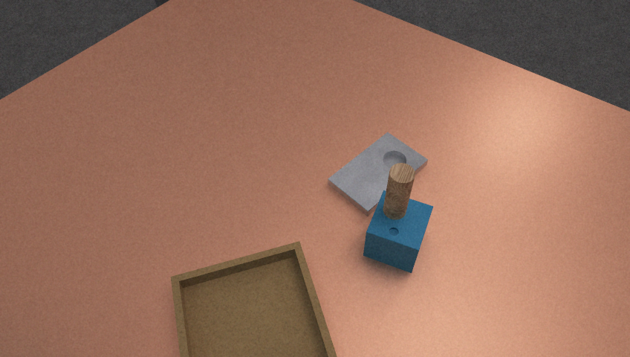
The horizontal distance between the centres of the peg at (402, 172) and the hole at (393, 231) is 2.9 cm.
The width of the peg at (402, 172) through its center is 2.6 cm.
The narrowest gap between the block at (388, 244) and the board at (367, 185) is 1.0 cm.
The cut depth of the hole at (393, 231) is 0.4 cm.
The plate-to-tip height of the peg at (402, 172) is 6.9 cm.
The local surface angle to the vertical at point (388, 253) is 0°.
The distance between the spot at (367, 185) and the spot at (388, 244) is 11.4 cm.
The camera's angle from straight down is 38°.
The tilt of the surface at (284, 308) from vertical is 90°.
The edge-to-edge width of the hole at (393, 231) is 1.1 cm.
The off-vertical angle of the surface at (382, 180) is 90°.
